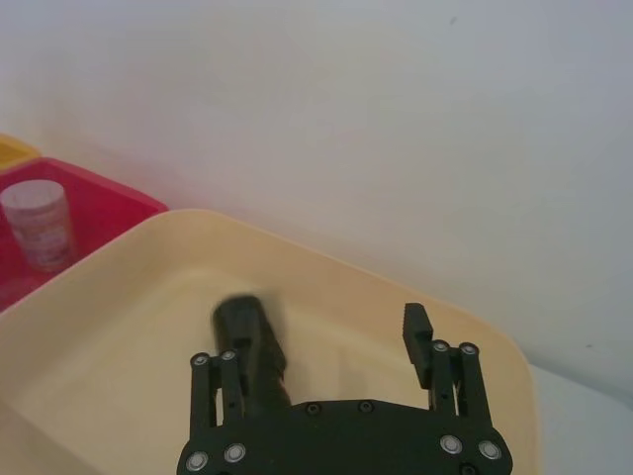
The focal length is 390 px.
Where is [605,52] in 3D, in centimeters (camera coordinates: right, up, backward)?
(19.6, 12.5, -26.1)

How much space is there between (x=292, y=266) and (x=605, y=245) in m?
0.27

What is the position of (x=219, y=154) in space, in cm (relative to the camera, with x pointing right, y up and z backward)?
(-10.7, 9.1, -42.7)

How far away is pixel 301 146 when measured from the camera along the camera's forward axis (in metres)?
0.38

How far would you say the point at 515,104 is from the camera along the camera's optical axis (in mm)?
296

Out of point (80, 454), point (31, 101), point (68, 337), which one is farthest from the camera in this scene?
point (31, 101)

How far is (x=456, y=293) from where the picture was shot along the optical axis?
1.311 ft

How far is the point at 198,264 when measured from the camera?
1.352 ft

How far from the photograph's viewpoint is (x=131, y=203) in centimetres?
39.7

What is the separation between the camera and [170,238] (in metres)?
0.39

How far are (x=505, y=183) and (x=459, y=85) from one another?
0.299 ft

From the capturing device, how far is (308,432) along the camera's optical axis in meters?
0.11

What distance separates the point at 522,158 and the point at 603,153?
5.5cm

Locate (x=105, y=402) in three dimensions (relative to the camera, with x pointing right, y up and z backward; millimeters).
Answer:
(-164, -127, -298)

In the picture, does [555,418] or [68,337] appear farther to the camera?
[555,418]

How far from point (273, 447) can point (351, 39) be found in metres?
0.31

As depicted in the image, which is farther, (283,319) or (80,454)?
(283,319)

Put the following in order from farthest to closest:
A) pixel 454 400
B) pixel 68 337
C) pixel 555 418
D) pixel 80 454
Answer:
pixel 555 418 > pixel 68 337 > pixel 80 454 > pixel 454 400

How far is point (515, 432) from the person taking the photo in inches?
10.49

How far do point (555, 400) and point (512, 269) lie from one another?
0.421 feet

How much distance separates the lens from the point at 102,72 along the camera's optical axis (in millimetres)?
431

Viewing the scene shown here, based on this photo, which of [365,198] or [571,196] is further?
[365,198]

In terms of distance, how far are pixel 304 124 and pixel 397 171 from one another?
3.89 inches
